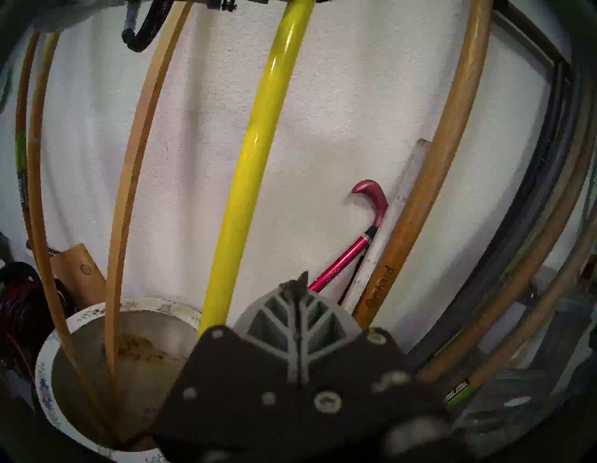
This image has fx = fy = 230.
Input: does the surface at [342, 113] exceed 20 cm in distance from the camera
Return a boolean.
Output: true
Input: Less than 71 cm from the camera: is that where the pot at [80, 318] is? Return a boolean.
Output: true
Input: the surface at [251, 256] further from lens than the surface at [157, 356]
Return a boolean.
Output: false
